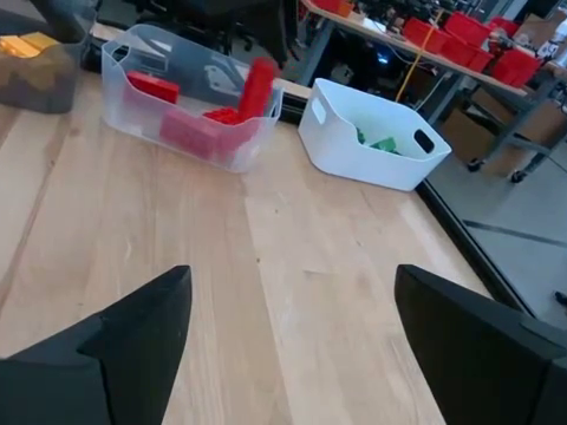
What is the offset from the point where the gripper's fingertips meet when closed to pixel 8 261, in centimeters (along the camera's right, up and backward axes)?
(-18.5, -1.3, -13.1)

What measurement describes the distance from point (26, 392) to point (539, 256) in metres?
3.096

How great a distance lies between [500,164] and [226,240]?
3.716 meters

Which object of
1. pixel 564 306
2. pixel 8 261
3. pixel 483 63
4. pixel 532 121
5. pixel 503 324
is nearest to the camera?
pixel 503 324

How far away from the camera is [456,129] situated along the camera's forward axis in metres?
3.499

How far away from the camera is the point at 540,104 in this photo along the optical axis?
2951 millimetres

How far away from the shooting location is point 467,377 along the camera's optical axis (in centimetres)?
7.8

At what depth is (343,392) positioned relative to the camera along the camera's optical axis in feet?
0.901

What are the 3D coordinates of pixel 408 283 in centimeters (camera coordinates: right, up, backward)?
(3.2, -1.8, -10.1)

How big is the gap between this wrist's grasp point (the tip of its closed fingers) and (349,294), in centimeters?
25.9

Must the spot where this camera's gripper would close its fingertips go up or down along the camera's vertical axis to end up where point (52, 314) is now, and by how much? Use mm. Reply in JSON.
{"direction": "down", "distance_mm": 44}

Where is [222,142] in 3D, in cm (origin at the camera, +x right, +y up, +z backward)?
(-6.5, 7.4, -40.1)

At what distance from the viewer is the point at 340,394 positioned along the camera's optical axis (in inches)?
10.71

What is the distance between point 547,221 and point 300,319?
138.55 inches

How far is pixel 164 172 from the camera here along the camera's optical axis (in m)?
0.377

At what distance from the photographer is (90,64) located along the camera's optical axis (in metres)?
0.463

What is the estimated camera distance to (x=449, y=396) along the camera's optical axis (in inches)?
3.33

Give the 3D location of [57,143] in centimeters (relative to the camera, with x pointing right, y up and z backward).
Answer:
(-21.3, 6.5, -34.4)

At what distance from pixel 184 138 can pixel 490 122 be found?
3.579 meters

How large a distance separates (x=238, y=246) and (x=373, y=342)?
0.462 ft

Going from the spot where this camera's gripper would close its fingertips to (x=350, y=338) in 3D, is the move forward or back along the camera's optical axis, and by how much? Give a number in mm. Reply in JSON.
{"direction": "forward", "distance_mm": 206}

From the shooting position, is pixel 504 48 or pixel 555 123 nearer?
pixel 504 48

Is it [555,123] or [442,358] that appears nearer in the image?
[442,358]

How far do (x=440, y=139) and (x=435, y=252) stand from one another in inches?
7.00

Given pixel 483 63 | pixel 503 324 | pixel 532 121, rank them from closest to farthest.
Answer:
1. pixel 503 324
2. pixel 483 63
3. pixel 532 121

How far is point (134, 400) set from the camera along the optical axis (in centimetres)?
6.8

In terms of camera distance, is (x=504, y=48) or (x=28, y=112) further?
(x=504, y=48)
